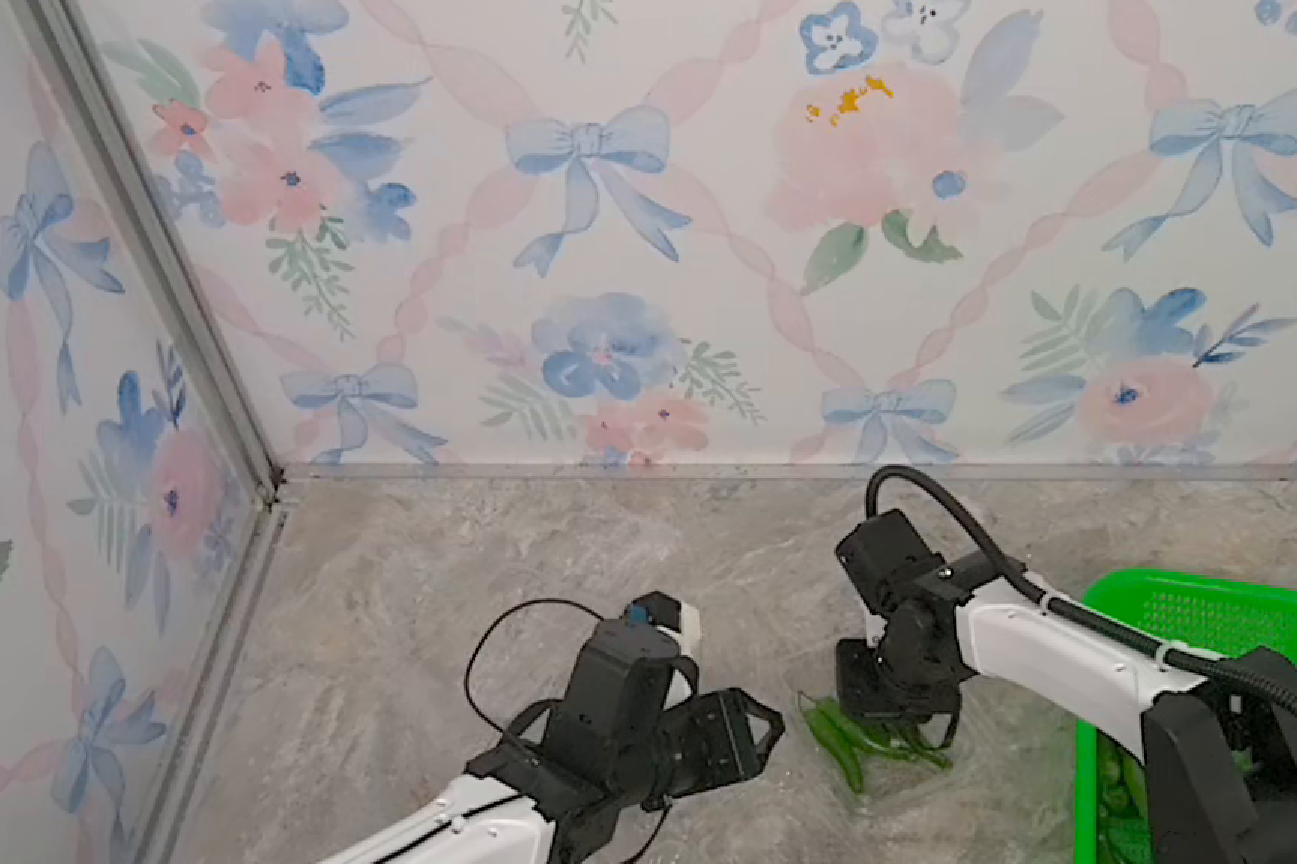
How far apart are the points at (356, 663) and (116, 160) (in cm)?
47.8
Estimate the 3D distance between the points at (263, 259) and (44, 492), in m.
0.308
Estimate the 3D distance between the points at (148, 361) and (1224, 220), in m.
1.011
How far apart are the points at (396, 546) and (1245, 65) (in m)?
0.898
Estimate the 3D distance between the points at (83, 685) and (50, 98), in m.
0.473
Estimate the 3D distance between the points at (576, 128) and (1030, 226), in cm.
42.1
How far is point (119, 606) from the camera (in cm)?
101.0
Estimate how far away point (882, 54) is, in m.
0.918
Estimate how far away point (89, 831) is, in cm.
94.9
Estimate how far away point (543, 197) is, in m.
1.014
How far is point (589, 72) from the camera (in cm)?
92.8
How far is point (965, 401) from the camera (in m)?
1.202
